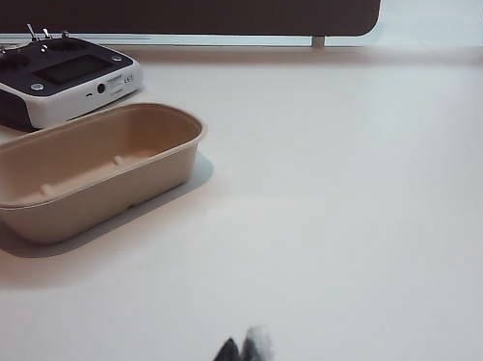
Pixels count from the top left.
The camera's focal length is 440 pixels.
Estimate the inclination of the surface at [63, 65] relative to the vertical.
80°.
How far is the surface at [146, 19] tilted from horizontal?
83°.
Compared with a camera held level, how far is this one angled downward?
33°.
